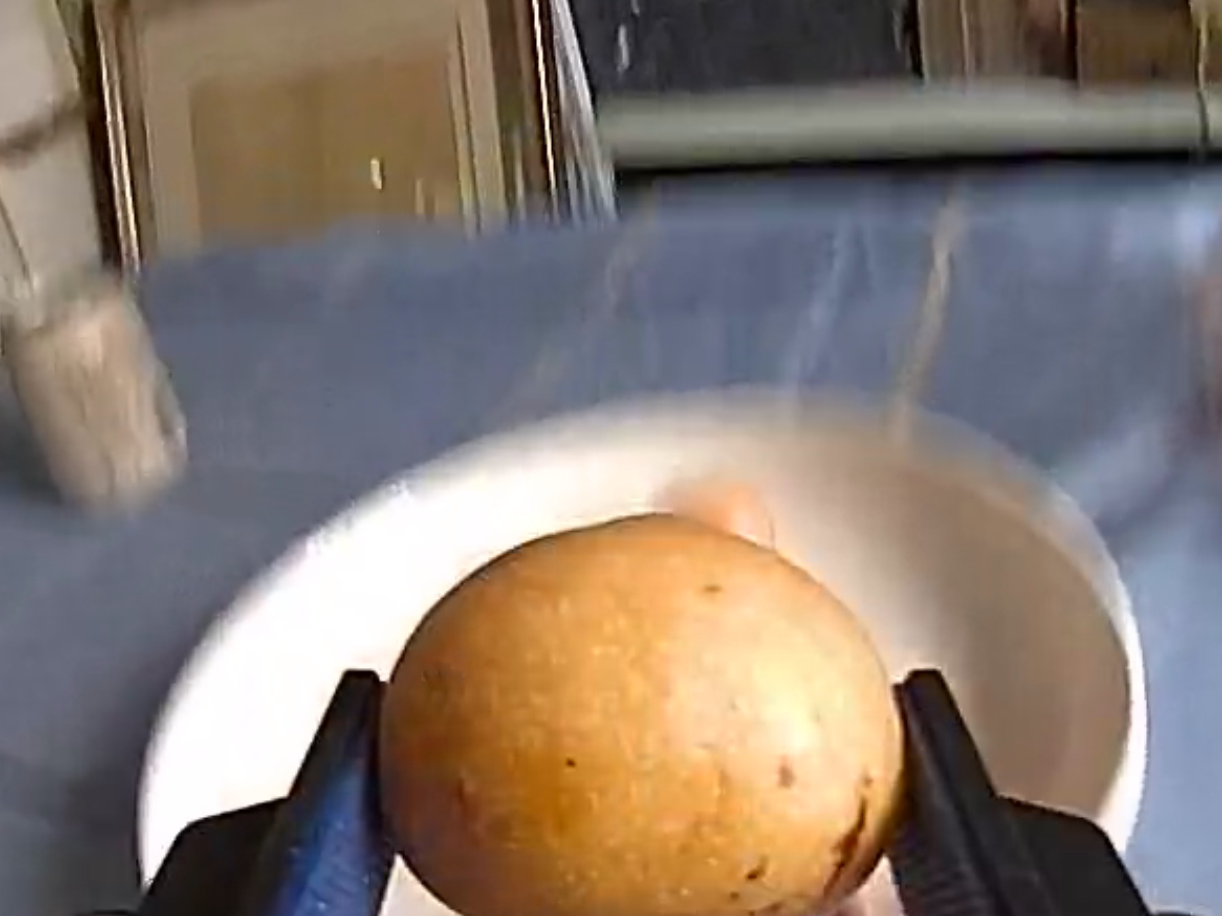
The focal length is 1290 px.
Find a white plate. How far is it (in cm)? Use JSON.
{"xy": [1032, 665], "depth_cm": 31.6}
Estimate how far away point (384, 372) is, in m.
0.579
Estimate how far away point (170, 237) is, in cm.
160.6
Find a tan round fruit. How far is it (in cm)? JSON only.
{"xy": [638, 724], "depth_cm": 9.9}
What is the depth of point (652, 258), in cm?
61.7
